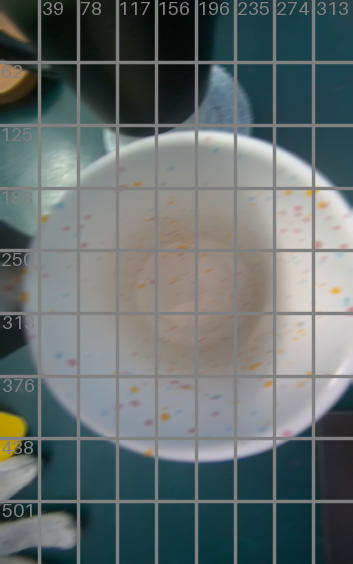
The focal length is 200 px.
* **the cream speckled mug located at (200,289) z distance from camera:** 140 millimetres
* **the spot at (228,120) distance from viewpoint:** 149 millimetres
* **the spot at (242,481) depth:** 158 millimetres
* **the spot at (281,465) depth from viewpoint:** 155 millimetres
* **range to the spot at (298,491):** 154 millimetres
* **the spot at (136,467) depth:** 165 millimetres
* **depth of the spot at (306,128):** 151 millimetres
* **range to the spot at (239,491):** 158 millimetres
